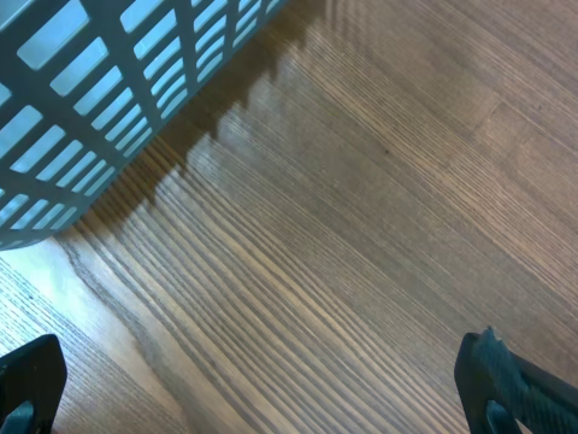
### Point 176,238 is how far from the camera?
300mm

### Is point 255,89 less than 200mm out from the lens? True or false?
false

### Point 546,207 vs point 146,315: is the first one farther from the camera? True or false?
true

